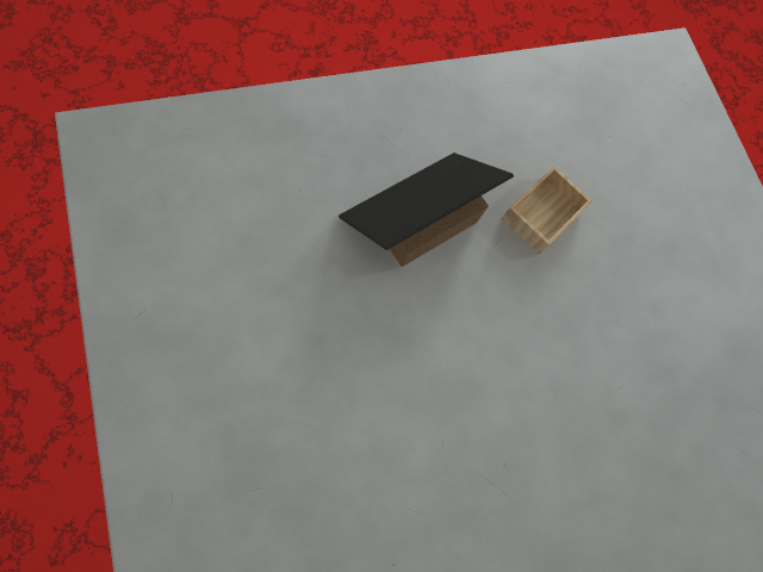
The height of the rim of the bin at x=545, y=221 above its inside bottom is 2cm.
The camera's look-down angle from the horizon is 71 deg.
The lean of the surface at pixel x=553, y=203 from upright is 90 deg.
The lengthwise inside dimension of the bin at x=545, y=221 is 6cm.
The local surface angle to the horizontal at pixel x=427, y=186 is 43 deg.
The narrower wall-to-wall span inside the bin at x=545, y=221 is 4cm.
